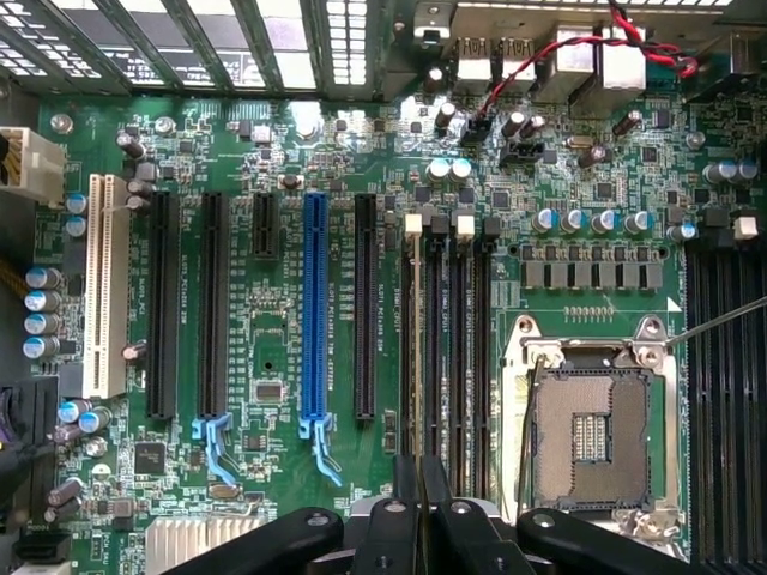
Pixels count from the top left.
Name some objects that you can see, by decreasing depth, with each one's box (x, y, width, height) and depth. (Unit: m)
1. cylindrical capacitor: [702, 161, 35, 23]; 0.201 m
2. cylindrical capacitor: [624, 211, 29, 24]; 0.198 m
3. cylindrical capacitor: [591, 210, 26, 24]; 0.198 m
4. black expansion slot: [354, 194, 25, 228]; 0.197 m
5. cylindrical capacitor: [561, 210, 24, 24]; 0.197 m
6. cylindrical capacitor: [612, 110, 30, 27]; 0.197 m
7. cylindrical capacitor: [578, 145, 28, 24]; 0.196 m
8. cylindrical capacitor: [531, 208, 26, 26]; 0.196 m
9. cylindrical capacitor: [435, 102, 22, 27]; 0.194 m
10. black expansion slot: [198, 193, 32, 226]; 0.194 m
11. cylindrical capacitor: [501, 111, 24, 27]; 0.194 m
12. cylindrical capacitor: [519, 115, 26, 24]; 0.193 m
13. black expansion slot: [145, 192, 35, 228]; 0.192 m
14. cylindrical capacitor: [115, 132, 31, 29]; 0.187 m
15. blue expansion slot: [298, 193, 44, 293]; 0.186 m
16. cylindrical capacitor: [47, 477, 37, 30]; 0.186 m
17. cylindrical capacitor: [78, 406, 33, 28]; 0.184 m
18. cylindrical capacitor: [58, 399, 34, 25]; 0.184 m
19. cylindrical capacitor: [24, 290, 38, 21]; 0.183 m
20. cylindrical capacitor: [23, 335, 37, 24]; 0.183 m

